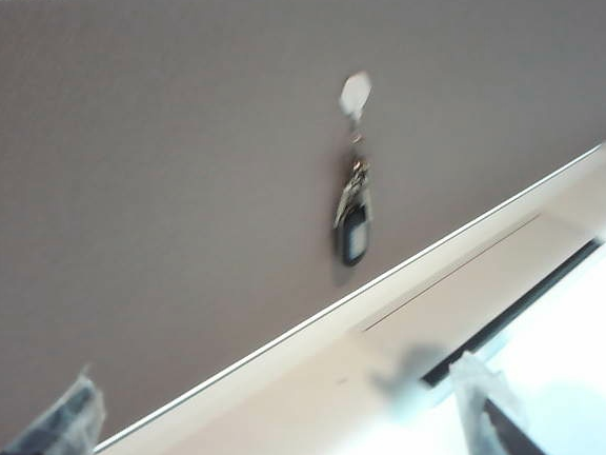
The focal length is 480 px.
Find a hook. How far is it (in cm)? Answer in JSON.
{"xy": [356, 91], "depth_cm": 38.9}
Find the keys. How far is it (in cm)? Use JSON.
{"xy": [351, 225], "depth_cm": 45.8}
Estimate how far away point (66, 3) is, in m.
0.232
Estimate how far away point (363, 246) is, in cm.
48.8
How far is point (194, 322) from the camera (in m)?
0.388
